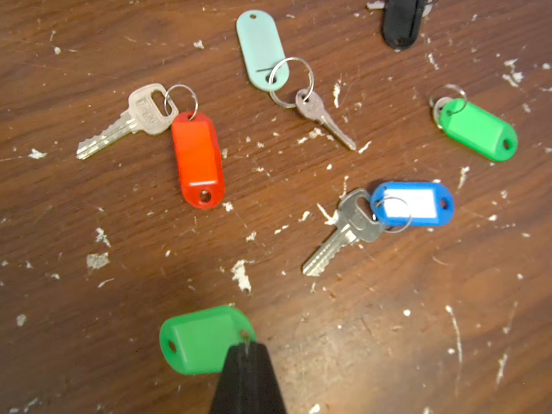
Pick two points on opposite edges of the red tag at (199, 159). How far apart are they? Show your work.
Actual size ≈ 2.1 cm
Edge pixels: (177, 163), (220, 156)
Size in pixels = √((220 − 177)² + (163 − 156)²) = 44 px
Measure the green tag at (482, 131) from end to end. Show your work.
Actual size ≈ 5.1 cm
Edge pixels: (442, 110), (515, 149)
Size in pixels = √((515 − 442)² + (149 − 110)²) = 83 px
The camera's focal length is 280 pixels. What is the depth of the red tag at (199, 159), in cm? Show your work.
Distance = focal length × actual size ÷ size in pixels = 280 × 2.1 ÷ 44 = 13.4 cm
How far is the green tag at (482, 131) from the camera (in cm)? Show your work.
Distance = focal length × actual size ÷ size in pixels = 280 × 5.1 ÷ 83 = 17.2 cm
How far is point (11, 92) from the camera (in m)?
0.14
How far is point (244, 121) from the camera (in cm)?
15.1
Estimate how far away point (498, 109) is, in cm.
17.4
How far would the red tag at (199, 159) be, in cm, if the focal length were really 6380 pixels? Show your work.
Distance = focal length × actual size ÷ size in pixels = 6380 × 2.1 ÷ 44 = 304.5 cm
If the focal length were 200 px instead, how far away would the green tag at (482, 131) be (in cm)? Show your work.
Distance = focal length × actual size ÷ size in pixels = 200 × 5.1 ÷ 83 = 12.3 cm
